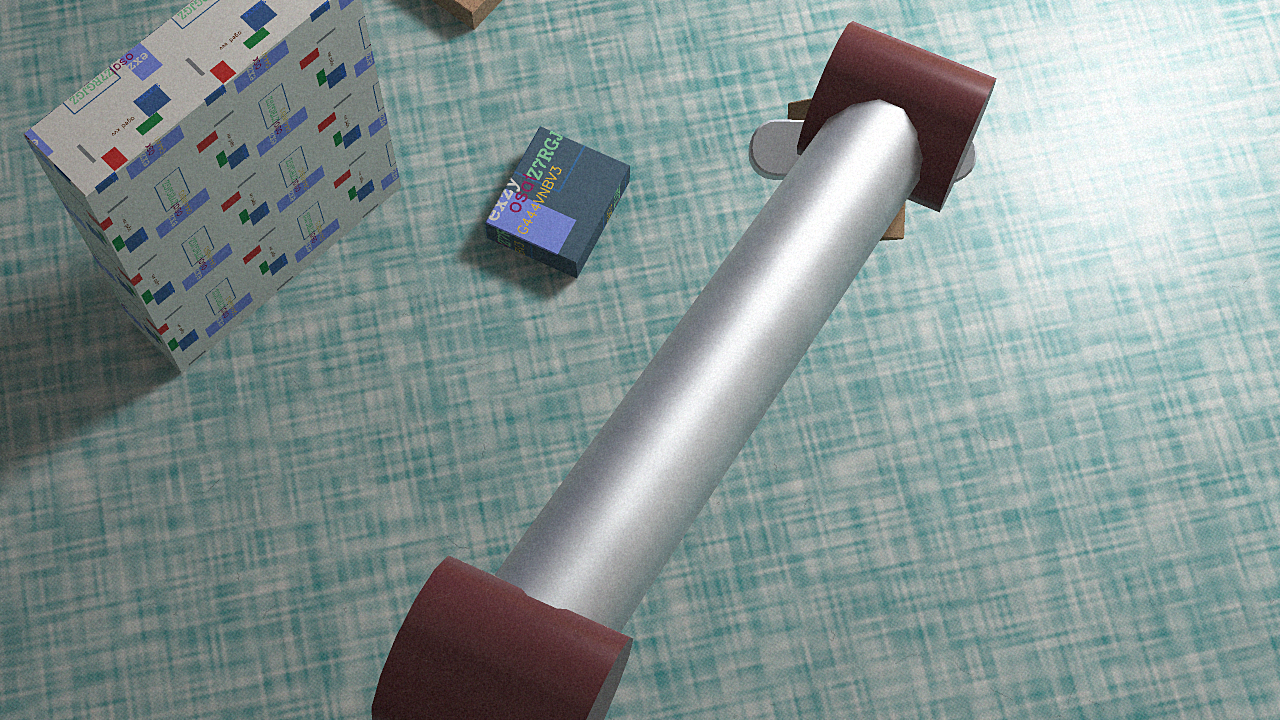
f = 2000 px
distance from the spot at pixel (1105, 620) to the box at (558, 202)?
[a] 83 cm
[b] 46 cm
b
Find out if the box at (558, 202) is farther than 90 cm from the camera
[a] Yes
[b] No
a
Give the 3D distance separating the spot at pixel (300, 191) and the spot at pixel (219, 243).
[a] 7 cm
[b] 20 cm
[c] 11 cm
a
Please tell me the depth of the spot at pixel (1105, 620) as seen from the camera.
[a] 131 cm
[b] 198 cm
a
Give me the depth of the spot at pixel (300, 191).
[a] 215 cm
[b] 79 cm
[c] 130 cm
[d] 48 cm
c
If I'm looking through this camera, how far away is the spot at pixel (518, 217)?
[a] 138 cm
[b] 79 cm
a
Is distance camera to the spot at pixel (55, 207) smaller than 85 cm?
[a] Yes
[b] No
b
